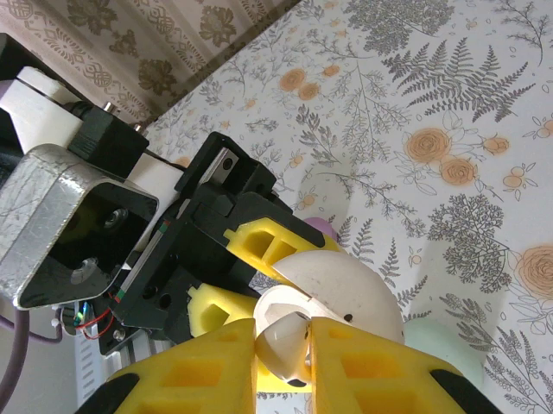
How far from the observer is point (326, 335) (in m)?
0.079

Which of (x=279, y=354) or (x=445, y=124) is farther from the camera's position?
(x=445, y=124)

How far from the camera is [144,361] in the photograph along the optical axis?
2.69 inches

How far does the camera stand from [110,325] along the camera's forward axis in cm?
39.3

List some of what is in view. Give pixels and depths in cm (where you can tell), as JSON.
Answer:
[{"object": "mint oval case", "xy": [449, 355]}, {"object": "white earbud", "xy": [285, 343], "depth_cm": 8.5}]

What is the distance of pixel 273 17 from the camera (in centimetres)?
62.0

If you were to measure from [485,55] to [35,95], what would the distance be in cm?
39.3

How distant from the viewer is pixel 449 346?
0.231m

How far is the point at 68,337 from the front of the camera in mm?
440

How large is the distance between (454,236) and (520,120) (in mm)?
125

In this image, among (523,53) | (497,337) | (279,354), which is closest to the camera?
(279,354)

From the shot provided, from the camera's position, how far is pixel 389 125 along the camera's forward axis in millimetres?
359

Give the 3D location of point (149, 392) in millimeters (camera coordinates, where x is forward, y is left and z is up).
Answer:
(58, 23, -32)

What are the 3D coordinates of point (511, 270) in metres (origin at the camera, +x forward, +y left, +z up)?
(0.253, -0.176, -0.048)

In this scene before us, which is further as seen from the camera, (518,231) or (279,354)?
(518,231)

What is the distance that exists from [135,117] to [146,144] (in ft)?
1.954

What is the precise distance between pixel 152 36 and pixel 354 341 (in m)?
0.622

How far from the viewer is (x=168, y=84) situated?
62.6cm
